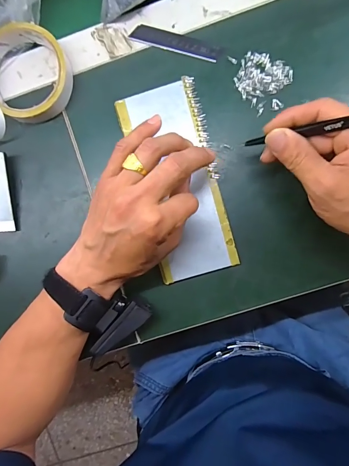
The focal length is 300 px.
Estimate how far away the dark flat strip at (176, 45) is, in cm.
31.5
